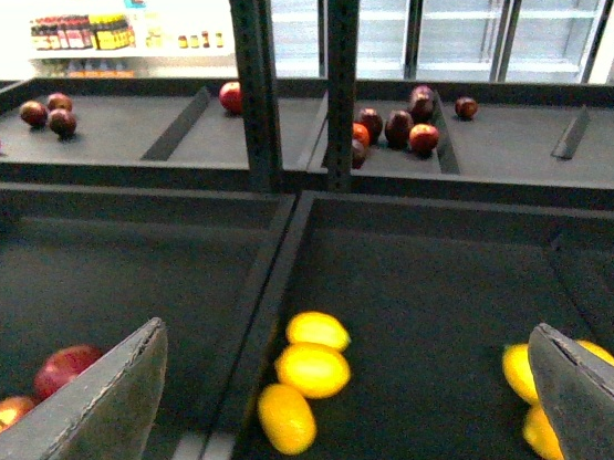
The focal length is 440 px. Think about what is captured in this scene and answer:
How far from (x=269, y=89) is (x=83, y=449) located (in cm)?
78.0

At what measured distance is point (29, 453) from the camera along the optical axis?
0.201 feet

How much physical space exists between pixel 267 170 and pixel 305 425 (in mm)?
507

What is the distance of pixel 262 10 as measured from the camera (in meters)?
0.715

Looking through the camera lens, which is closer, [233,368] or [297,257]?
[233,368]

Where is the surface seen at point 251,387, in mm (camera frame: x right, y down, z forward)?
(-62, 176, 489)

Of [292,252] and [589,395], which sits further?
[292,252]

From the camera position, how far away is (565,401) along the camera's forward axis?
0.284 feet

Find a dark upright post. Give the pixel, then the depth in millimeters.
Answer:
(258, 79), 767 millimeters

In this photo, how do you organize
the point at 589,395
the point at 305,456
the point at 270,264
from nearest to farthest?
the point at 589,395
the point at 305,456
the point at 270,264

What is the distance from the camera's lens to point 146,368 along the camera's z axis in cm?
8.7

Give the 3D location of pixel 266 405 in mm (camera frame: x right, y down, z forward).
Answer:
(-47, 201, 501)

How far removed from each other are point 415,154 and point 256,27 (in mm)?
646

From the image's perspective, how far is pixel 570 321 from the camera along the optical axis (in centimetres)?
66.9

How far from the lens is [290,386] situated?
531 millimetres

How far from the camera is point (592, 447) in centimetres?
8.0

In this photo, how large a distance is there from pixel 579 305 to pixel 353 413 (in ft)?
1.362

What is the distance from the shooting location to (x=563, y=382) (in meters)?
0.087
